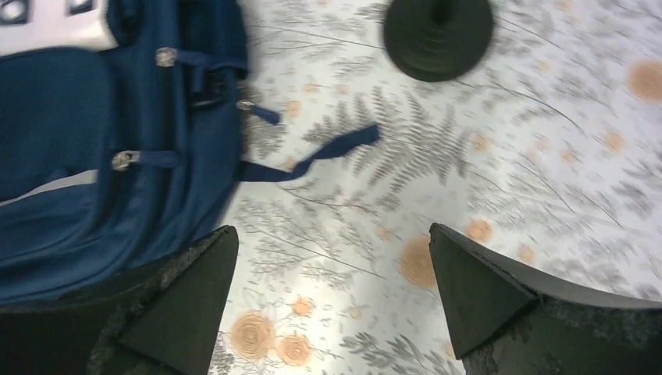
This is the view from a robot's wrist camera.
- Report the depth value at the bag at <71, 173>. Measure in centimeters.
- 23.2 centimeters
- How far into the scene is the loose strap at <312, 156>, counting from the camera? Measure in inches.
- 12.9 inches
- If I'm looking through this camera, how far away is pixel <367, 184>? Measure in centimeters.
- 31.8 centimeters
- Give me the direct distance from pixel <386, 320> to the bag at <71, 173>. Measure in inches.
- 10.7 inches
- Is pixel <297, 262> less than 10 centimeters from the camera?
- no
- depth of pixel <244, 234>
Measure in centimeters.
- 32.3 centimeters
